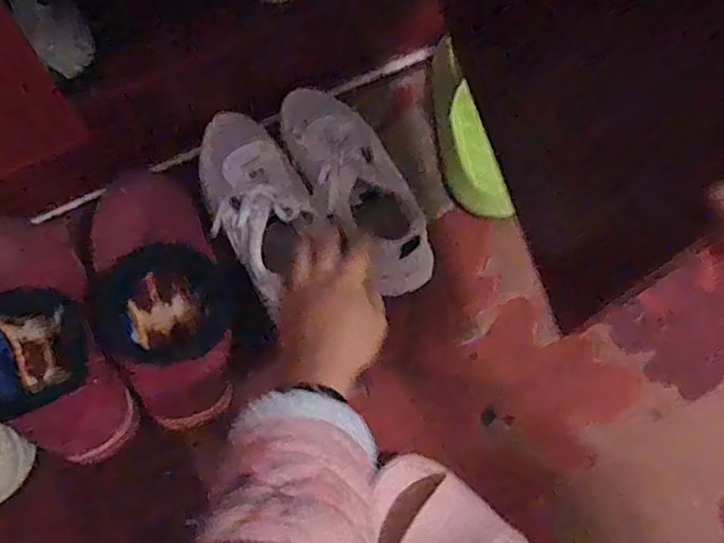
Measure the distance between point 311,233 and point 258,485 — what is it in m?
0.270

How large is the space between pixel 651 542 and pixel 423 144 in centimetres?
45.2

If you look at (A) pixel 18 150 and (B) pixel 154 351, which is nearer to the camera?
(B) pixel 154 351

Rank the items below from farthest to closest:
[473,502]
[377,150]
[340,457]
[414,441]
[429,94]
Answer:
[429,94] → [377,150] → [414,441] → [473,502] → [340,457]

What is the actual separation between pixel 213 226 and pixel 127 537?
0.295 metres

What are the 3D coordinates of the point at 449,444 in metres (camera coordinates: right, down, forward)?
(0.082, 0.162, 0.560)

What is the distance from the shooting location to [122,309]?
536 mm

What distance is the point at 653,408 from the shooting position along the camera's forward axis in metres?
0.578

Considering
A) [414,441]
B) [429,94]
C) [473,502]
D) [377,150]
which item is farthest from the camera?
[429,94]

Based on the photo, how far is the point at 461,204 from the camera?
64.0 centimetres

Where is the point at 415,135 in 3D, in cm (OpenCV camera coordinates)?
(6.1, -15.5, 68.2)

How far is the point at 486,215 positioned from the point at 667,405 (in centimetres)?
25.4

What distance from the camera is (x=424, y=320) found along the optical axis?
0.597 meters

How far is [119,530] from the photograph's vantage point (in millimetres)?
537

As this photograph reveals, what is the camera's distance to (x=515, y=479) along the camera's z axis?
0.556 metres

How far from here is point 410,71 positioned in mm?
712

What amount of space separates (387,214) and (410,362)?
0.146m

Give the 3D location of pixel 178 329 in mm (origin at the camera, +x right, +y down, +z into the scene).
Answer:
(-169, 53, 550)

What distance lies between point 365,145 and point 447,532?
365 mm

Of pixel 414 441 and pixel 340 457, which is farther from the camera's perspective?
pixel 414 441

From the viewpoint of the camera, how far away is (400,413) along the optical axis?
565 mm

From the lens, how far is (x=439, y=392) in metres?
0.577
